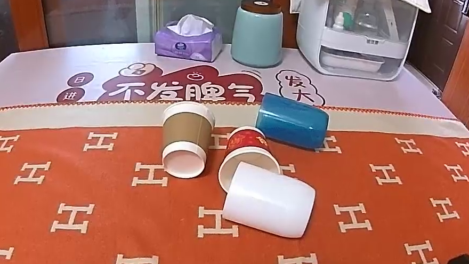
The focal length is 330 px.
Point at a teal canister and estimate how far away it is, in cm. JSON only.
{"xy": [257, 36], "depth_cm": 64.2}
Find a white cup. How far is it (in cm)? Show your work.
Location: (263, 200)
Endpoints: (228, 189), (310, 213)
Size in the image = √((310 - 228)² + (213 - 189)²) = 85 px
Real size ≈ 9.2 cm
Depth = focal length · real size / size in the image = 330 · 9.2 / 85 = 35.7 cm
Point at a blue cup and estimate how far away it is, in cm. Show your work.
Location: (286, 120)
Endpoints: (286, 143), (298, 102)
Size in the image = √((298 - 286)² + (143 - 102)²) = 43 px
Real size ≈ 6.4 cm
Depth = focal length · real size / size in the image = 330 · 6.4 / 43 = 49.1 cm
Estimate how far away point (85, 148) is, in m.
0.467
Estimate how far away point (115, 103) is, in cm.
55.9
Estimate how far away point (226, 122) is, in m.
0.528
